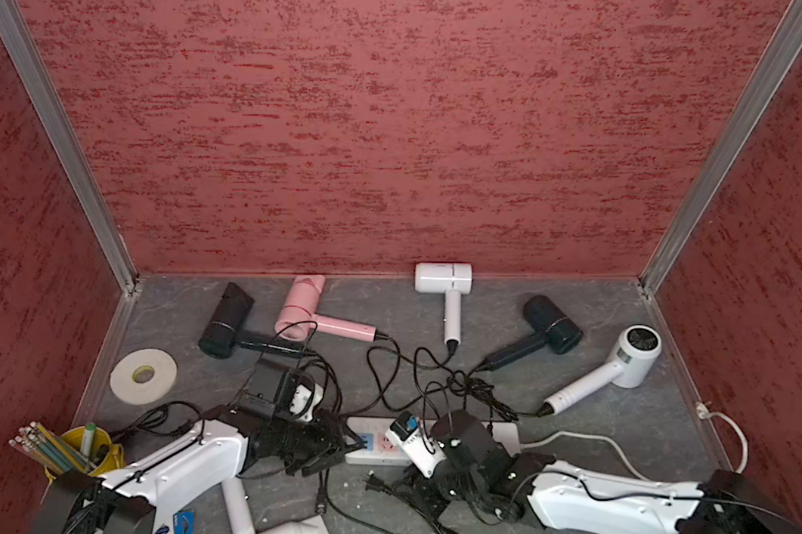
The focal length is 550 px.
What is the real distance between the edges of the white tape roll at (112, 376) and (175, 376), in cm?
12.2
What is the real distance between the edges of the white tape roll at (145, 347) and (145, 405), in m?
0.123
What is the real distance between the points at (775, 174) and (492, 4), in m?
0.544
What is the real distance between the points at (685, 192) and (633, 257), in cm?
18.0
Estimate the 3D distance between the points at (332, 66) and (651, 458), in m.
0.862
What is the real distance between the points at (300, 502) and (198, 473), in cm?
37.2
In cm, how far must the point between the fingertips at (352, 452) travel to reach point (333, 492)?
9.6
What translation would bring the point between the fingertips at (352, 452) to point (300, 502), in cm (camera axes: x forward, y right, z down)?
3.0, -8.7, 8.9
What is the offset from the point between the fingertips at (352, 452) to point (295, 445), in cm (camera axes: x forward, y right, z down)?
-10.6, -7.7, -3.4
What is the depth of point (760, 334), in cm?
93.7
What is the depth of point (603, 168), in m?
1.043
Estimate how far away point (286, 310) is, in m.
1.104
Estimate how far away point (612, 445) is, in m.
0.950
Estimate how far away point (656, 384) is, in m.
1.067
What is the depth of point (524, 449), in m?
0.952
